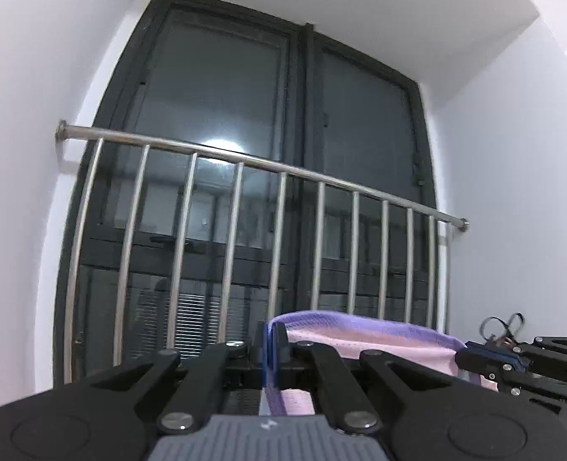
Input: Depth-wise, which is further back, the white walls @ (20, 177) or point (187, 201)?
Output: Point (187, 201).
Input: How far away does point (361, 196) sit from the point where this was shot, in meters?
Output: Approx. 1.095 m.
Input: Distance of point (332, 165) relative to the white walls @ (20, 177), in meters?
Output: Approx. 1.013 m.
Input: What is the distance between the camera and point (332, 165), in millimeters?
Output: Approx. 1161 mm.
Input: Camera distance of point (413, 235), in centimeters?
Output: Approx. 118.7 cm.
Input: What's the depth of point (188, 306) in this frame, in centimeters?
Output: Approx. 78.9 cm.
